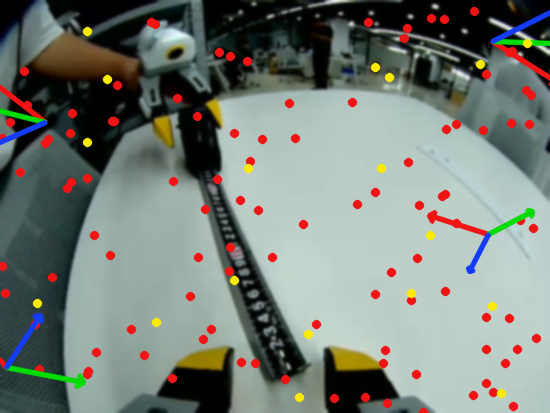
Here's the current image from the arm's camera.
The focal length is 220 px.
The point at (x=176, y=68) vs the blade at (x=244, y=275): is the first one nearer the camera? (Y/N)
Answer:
N
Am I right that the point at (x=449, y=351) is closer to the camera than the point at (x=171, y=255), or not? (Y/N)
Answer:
Y
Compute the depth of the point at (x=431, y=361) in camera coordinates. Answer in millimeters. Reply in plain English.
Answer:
Maybe 104 mm.
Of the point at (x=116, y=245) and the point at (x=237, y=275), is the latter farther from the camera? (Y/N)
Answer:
N
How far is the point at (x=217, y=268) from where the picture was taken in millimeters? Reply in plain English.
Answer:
Looks like 175 mm.
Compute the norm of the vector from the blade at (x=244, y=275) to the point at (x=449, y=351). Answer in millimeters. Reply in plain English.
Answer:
It's about 182 mm.
